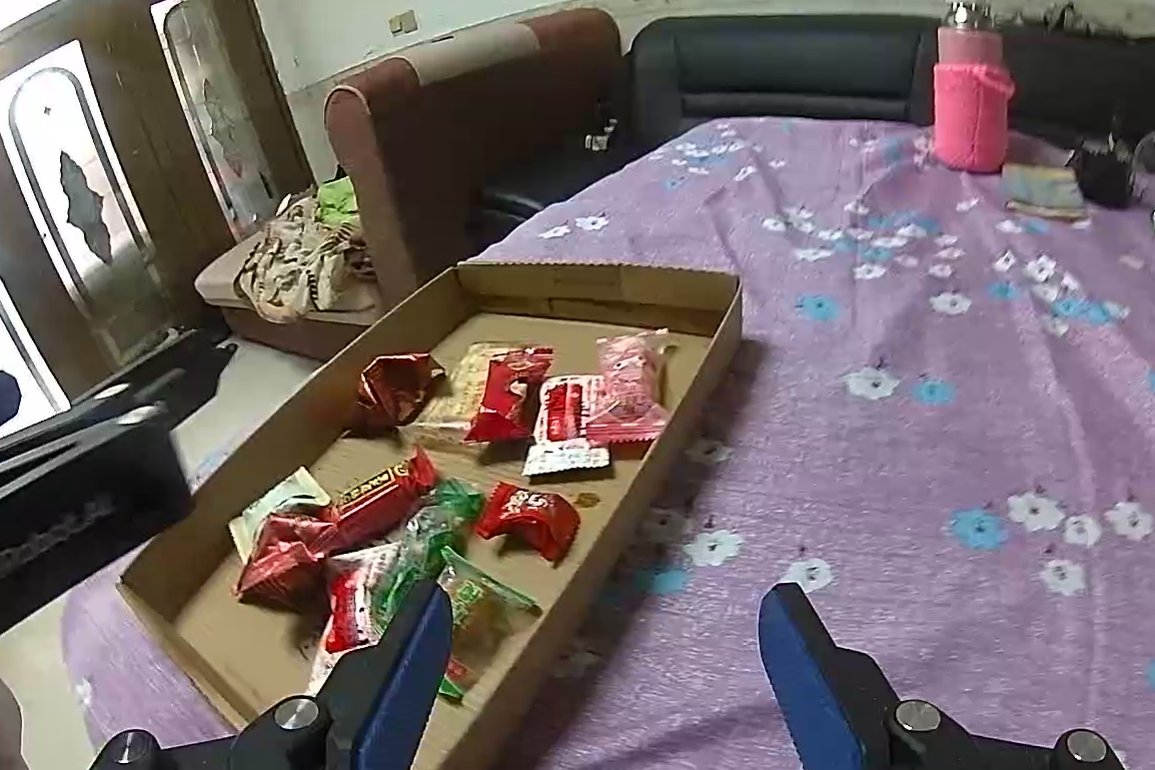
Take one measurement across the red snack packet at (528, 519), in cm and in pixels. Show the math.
Actual span ≈ 3.9 cm
Endpoints: (486, 504), (574, 535)
Apparent span = √((574 - 486)² + (535 - 504)²) = 93 px
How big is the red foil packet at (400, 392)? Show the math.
Actual span ≈ 3.8 cm
Endpoints: (400, 354), (400, 425)
Apparent span = 425 - 354 = 71 px
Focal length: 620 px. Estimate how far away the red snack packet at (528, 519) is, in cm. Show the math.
Depth = focal length × actual span / apparent span = 620 × 3.9 / 93 = 26.0 cm
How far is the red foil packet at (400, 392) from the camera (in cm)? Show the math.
Depth = focal length × actual span / apparent span = 620 × 3.8 / 71 = 33.2 cm
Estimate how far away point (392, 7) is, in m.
2.05
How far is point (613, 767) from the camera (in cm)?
17.3
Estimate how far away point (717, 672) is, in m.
0.19
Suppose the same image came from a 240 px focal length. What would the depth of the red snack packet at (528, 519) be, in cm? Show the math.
Depth = focal length × actual span / apparent span = 240 × 3.9 / 93 = 10.1 cm
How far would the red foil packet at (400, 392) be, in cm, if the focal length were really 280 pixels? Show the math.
Depth = focal length × actual span / apparent span = 280 × 3.8 / 71 = 15.0 cm
